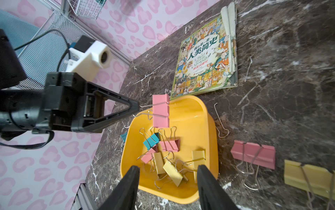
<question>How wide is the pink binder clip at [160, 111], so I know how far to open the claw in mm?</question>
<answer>approx. 28 mm</answer>
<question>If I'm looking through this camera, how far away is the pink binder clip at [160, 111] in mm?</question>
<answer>approx. 196 mm</answer>
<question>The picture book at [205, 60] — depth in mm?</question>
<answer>approx. 319 mm</answer>
